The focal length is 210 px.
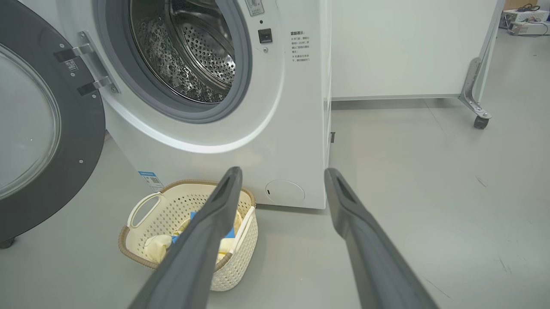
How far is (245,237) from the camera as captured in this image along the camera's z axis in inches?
16.15

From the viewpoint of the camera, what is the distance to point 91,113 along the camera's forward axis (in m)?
0.437

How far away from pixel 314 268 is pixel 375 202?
25.3 centimetres

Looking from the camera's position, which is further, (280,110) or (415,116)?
(415,116)

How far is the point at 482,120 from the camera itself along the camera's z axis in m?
0.758

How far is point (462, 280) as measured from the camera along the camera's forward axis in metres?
0.408

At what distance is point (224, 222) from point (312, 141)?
364 millimetres

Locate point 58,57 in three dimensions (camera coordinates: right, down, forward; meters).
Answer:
(-0.394, -0.174, 0.376)

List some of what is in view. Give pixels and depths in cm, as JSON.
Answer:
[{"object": "basket", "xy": [167, 210], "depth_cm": 55.8}, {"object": "caster wheel", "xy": [478, 122], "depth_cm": 77.3}]

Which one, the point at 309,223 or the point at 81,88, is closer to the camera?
the point at 81,88

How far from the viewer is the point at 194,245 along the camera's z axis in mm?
63

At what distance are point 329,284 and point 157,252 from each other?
1.238ft

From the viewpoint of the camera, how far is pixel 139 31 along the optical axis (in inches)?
18.69

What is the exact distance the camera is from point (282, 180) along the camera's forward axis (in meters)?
0.518

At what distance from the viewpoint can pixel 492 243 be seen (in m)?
0.451

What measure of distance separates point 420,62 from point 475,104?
0.272 m

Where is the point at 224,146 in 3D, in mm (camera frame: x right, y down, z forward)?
(-114, -13, 504)

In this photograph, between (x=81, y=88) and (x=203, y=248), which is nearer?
(x=203, y=248)
